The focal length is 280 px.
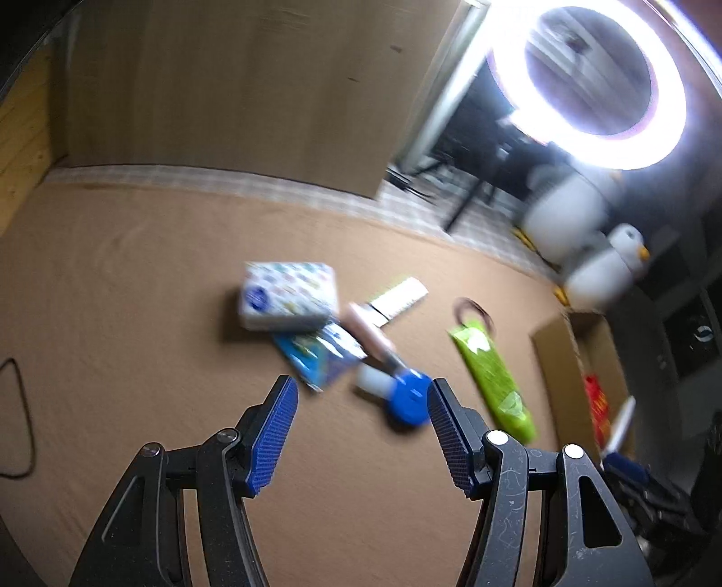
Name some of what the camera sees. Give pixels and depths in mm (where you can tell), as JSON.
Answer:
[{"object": "blue container", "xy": [408, 401], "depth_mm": 226}, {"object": "black cable", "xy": [29, 420]}]

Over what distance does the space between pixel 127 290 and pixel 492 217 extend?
0.570 metres

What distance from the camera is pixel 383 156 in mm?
319

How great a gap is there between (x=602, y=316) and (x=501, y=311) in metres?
0.223

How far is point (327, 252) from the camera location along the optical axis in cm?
29.3

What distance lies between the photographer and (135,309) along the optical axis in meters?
0.192

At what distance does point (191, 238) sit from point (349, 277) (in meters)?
0.177

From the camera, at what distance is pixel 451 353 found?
0.923ft

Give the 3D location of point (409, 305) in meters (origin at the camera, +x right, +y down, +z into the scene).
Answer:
(0.048, -0.002, 0.285)

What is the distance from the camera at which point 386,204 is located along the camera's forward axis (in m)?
0.374

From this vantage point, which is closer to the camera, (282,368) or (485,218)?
(282,368)

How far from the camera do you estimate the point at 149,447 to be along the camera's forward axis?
0.060 metres

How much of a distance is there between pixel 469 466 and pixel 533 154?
57.0 centimetres

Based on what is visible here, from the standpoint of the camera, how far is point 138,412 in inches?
6.17

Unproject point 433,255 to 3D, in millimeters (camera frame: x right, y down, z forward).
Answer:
(91, -67, 346)

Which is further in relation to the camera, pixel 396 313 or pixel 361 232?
pixel 361 232

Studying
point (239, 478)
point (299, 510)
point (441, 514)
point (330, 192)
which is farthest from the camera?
point (330, 192)

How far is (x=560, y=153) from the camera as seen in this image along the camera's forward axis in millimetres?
365
